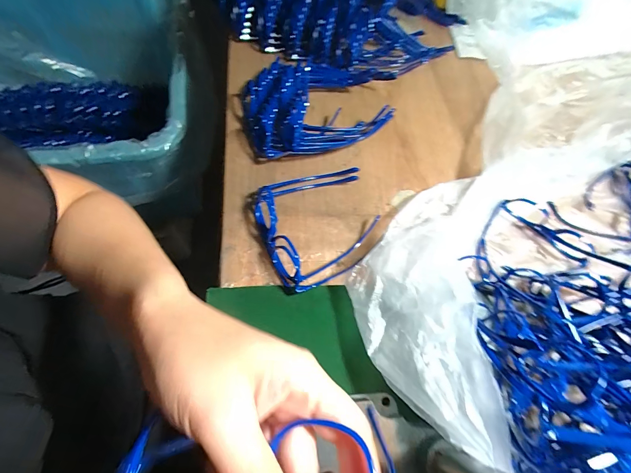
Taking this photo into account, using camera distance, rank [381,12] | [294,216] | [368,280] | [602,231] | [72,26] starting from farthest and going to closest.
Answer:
1. [72,26]
2. [381,12]
3. [602,231]
4. [294,216]
5. [368,280]

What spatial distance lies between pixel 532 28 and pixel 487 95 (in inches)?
6.49

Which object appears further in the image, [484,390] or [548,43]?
[548,43]

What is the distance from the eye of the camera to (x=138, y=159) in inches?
21.54

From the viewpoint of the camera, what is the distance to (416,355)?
290 mm

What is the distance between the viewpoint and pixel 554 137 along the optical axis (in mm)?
467

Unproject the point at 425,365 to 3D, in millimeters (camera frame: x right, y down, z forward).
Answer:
(97, 114, 284)

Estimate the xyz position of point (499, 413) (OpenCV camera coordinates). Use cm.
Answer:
(15.6, 15.0, 27.2)

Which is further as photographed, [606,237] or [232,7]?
[232,7]

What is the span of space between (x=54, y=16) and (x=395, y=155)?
866 mm

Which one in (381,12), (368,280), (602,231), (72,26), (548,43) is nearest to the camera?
(368,280)

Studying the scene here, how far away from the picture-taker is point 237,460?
0.390 feet

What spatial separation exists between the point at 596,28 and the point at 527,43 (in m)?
0.15

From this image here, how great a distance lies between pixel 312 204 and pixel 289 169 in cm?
6.0

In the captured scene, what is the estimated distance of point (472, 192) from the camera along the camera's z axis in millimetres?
416

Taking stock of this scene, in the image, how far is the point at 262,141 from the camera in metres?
0.43

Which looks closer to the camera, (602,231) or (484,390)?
(484,390)

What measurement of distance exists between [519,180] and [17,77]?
1.10 m

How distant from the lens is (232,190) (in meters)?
0.40

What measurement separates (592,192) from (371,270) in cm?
37.2

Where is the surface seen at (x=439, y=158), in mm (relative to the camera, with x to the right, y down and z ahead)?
(181, -114, 468)

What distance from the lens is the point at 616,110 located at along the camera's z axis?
46.0cm

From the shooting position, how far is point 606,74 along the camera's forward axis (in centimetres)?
51.5
